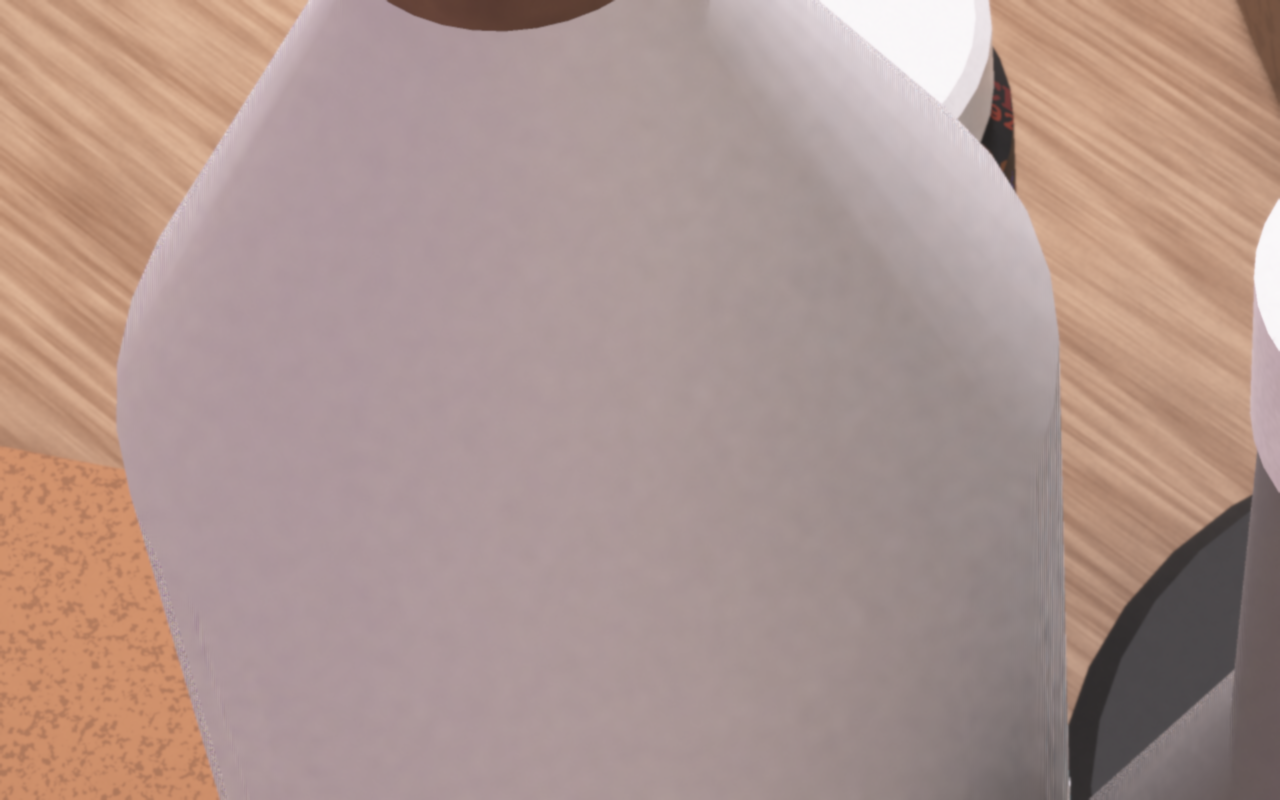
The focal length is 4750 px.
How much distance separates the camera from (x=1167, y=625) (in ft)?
2.21

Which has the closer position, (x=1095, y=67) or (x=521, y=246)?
(x=521, y=246)

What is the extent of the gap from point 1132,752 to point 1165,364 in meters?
0.08

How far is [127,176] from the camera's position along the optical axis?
0.76m

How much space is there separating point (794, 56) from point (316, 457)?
54 mm

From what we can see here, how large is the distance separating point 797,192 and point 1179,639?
0.28 meters

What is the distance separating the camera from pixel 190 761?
620 millimetres

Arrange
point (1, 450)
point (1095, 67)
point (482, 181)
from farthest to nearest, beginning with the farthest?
1. point (1095, 67)
2. point (1, 450)
3. point (482, 181)

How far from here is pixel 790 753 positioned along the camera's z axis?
423 mm

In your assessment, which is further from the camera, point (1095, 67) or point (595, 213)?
point (1095, 67)

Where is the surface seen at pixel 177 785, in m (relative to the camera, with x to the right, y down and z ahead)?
(-0.060, 0.050, 0.618)

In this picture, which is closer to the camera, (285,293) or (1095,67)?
(285,293)

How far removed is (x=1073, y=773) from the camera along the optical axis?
66.4cm

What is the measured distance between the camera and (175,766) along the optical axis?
62.0 centimetres

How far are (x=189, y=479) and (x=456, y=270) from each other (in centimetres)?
4.2

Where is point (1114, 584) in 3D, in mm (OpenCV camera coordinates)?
(70, 27, 701)

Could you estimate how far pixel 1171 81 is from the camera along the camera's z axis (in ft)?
2.48

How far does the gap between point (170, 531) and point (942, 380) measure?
7.1 centimetres

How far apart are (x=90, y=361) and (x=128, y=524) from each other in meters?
0.10

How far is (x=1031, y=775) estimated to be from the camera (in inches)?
18.36

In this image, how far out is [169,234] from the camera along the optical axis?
0.44 metres

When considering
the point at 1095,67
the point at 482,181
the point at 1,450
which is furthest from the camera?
the point at 1095,67

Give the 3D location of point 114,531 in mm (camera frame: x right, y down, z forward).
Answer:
(-71, 18, 643)
